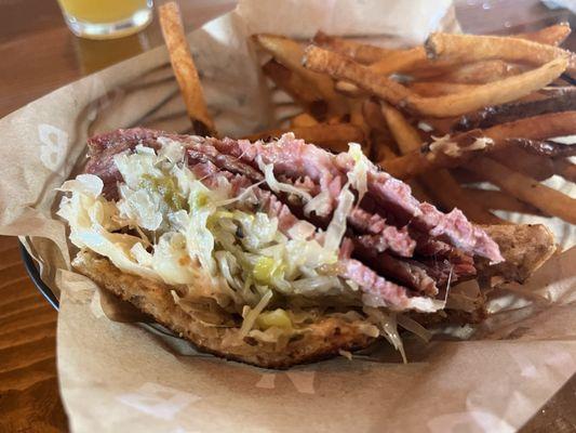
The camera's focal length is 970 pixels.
(1) In this picture, how far from the camera is the sandwich half (cm)? No need to be exact.
Solution: 25 cm.
